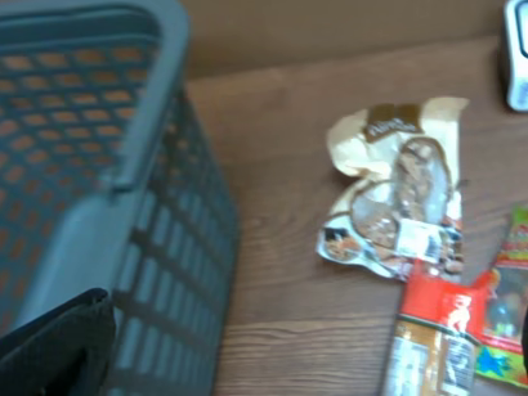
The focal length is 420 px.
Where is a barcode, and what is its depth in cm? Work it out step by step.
Pixel: (407, 361)
Opposite edges: (389, 365), (424, 372)
Apparent span = sqrt((424 - 389)^2 + (372 - 365)^2) = 36 px
Actual span ≈ 3.0 cm
Distance = focal length * actual span / apparent span = 420 * 3.0 / 36 = 35.0 cm
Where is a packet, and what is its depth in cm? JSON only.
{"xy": [393, 223], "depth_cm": 43.0}
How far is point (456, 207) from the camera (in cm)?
45.0
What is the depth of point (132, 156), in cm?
22.0
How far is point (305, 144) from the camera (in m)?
0.55
